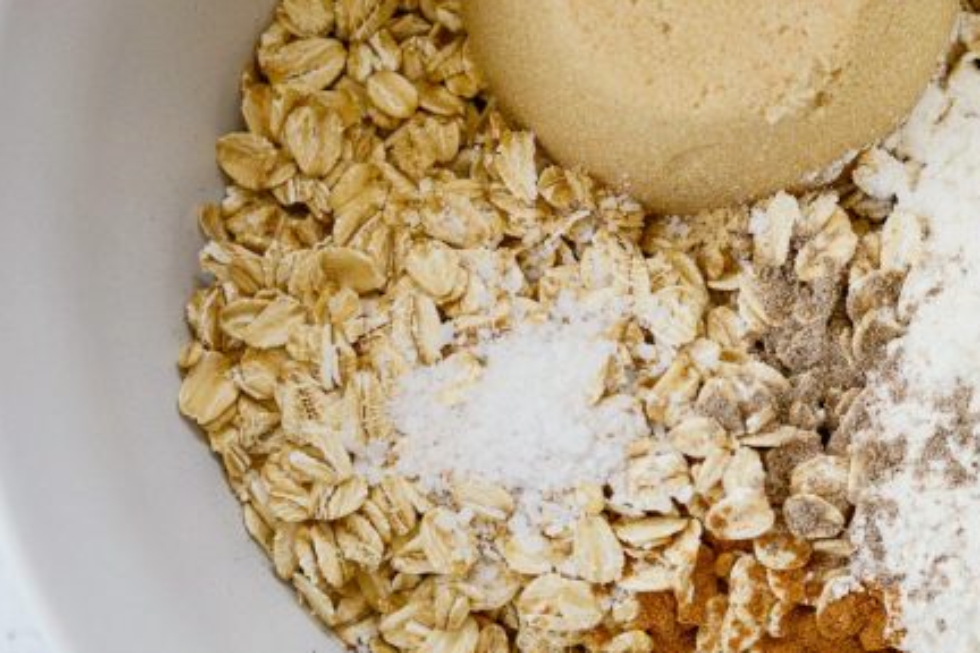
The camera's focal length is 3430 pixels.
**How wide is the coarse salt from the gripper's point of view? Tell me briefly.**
Roughly 31 mm.

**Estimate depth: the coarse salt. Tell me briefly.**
Roughly 436 mm from the viewpoint.

